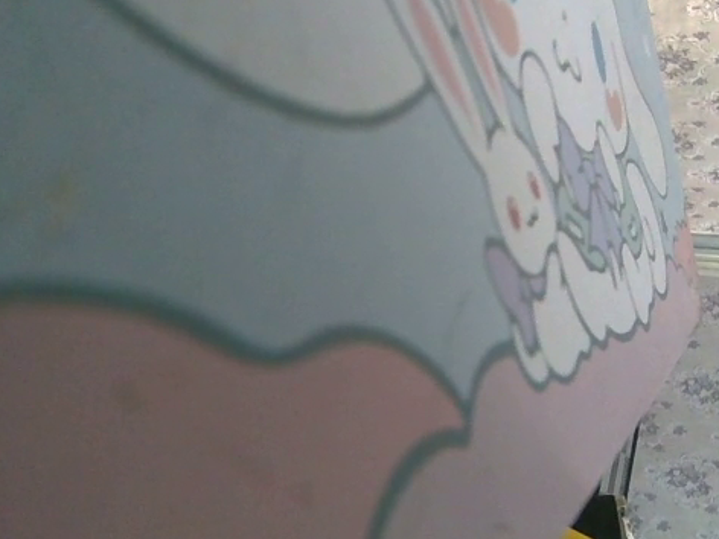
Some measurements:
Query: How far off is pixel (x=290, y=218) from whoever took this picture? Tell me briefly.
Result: It's about 1.9 inches away.
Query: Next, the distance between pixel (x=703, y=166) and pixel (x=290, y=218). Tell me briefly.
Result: 29.7 inches or so.
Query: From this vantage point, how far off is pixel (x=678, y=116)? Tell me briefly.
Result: It's roughly 24.6 inches from the lens.
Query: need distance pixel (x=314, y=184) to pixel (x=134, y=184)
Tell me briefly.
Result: Approximately 0.6 inches.
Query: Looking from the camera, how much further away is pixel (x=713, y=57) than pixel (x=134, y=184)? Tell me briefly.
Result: That's about 20.1 inches.
